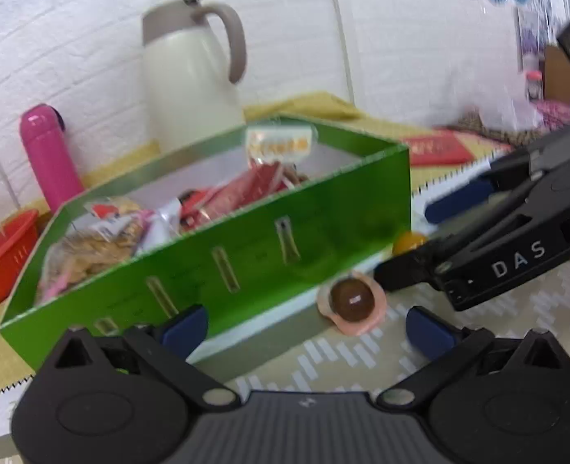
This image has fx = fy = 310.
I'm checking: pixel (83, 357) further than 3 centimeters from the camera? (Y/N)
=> Y
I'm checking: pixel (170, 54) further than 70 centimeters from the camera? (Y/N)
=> N
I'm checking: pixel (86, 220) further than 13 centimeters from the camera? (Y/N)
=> Y
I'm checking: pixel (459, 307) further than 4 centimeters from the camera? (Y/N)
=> Y
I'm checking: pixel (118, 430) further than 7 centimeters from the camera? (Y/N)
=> N
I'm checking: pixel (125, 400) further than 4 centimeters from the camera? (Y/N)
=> Y
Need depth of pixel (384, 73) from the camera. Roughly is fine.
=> 58 centimeters
